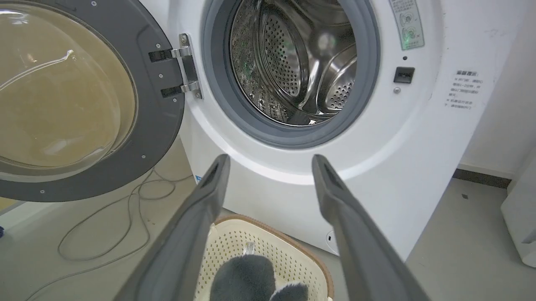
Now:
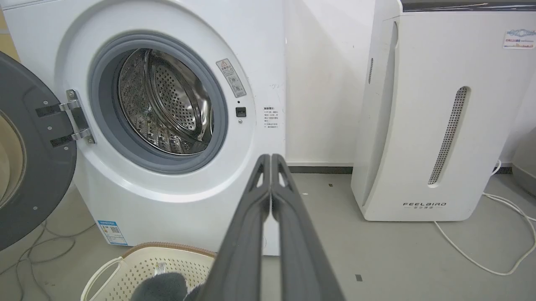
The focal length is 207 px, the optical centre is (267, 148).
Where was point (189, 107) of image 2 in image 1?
[296, 68]
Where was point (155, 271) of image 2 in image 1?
[243, 249]
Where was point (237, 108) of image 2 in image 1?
[398, 69]
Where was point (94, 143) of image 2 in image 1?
[201, 98]
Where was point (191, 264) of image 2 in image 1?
[282, 252]
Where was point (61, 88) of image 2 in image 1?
[174, 32]
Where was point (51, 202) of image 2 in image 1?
[158, 154]
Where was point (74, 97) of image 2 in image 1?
[186, 43]
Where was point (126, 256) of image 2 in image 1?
[217, 223]
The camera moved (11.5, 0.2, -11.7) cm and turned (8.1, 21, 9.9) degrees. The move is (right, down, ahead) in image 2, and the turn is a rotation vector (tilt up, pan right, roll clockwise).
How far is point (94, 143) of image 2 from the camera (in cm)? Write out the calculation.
Same point in image 1: (201, 98)
Lens distortion: small
Corrected for the turn = (201, 98) rotated by (-8.1, -21, -9.9) degrees = (97, 143)
Disparity in x = 97 − 94 = 3 px, too small to triangulate
Estimated depth ≈ 52.4 cm
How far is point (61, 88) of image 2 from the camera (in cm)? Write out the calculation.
Same point in image 1: (174, 32)
Lens distortion: too large to triangulate
Estimated depth ≈ 46.6 cm
